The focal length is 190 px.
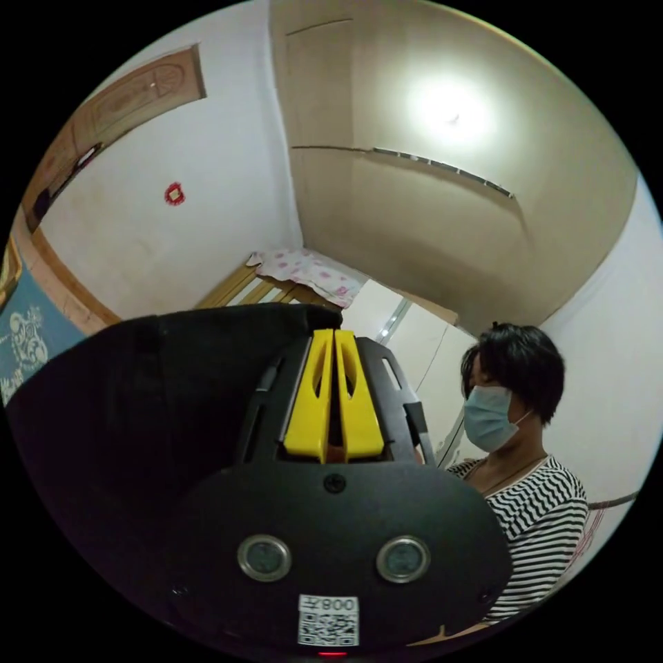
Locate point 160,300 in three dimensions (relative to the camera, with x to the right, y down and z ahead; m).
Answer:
(-2.405, -0.531, 2.052)

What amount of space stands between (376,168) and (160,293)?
125.30 inches

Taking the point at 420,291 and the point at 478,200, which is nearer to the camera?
the point at 478,200

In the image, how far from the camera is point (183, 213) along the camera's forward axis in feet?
5.378

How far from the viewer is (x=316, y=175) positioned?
86.26 inches

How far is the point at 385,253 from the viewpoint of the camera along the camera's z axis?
264.6 centimetres

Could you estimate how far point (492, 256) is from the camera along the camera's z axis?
165.5 cm

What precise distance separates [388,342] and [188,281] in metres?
2.812

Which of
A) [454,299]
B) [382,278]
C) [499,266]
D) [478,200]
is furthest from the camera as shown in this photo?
[382,278]

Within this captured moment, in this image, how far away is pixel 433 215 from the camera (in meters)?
1.799

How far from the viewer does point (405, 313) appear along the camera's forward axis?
2214mm

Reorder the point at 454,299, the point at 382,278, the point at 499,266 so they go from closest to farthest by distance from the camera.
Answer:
the point at 499,266 → the point at 454,299 → the point at 382,278

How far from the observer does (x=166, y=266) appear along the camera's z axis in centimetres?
188.2

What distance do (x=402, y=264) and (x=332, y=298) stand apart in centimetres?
118.7

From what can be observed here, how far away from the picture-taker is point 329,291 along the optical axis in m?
2.424

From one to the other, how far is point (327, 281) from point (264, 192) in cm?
167.9

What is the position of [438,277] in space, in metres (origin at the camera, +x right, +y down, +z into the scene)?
(1.456, -0.831, 2.387)

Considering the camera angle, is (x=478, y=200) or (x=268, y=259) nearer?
(x=478, y=200)

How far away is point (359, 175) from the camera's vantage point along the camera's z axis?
6.225ft

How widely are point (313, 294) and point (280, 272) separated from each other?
0.634 meters

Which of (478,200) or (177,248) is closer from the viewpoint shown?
(478,200)

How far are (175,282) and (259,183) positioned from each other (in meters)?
1.817

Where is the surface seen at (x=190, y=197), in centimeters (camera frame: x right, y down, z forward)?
(-168.9, -167.7, 157.2)
